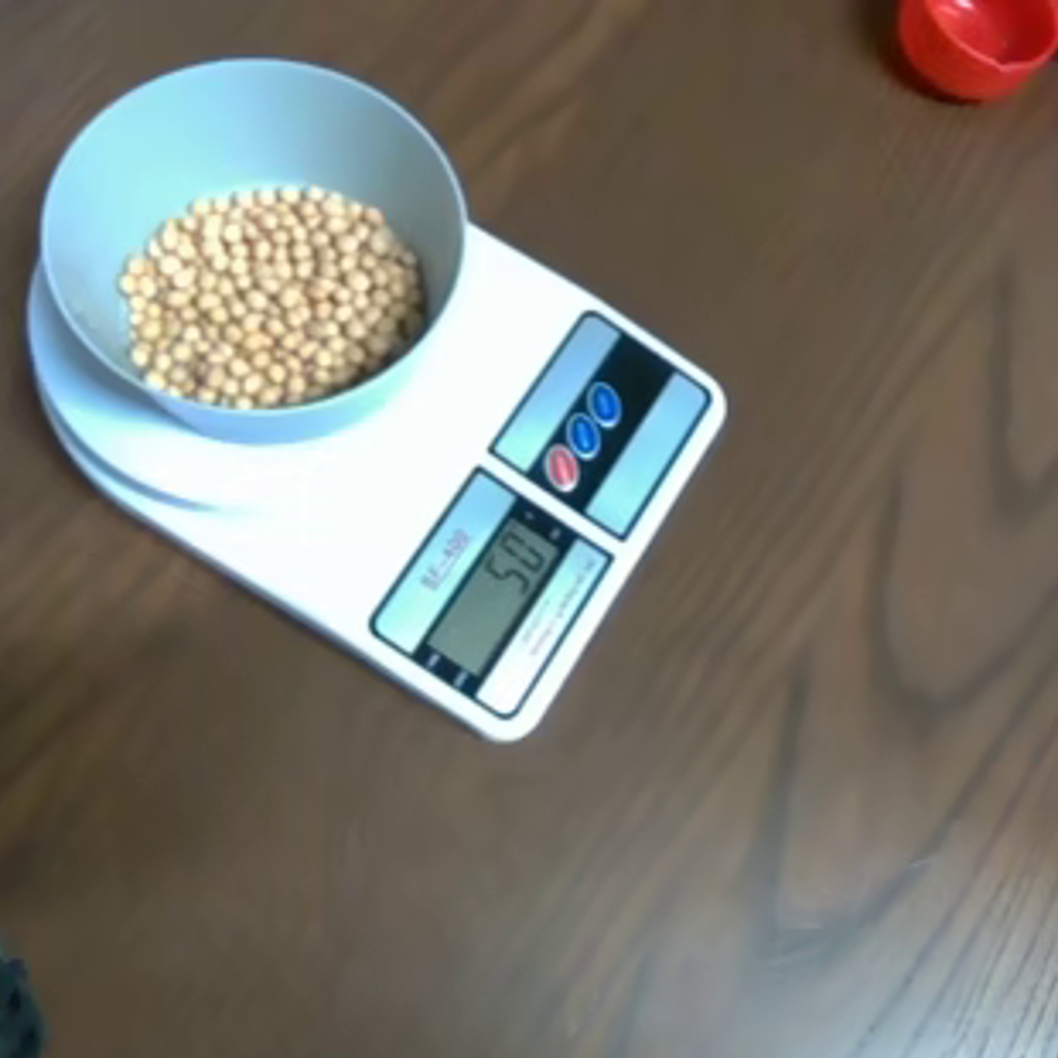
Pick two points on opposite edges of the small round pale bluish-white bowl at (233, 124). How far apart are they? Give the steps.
Real size ≈ 11.5 cm
Edges: (92, 120), (418, 357)
Size in pixels = √((418 - 92)² + (357 - 120)²) = 403 px
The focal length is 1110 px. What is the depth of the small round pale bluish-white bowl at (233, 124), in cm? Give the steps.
Depth = focal length · real size / size in pixels = 1110 · 11.5 / 403 = 31.7 cm
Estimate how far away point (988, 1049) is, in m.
0.355
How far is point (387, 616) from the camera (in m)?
0.352
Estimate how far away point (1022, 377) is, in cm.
43.5
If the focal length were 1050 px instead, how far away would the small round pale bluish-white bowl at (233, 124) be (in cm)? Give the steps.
Depth = focal length · real size / size in pixels = 1050 · 11.5 / 403 = 30.0 cm
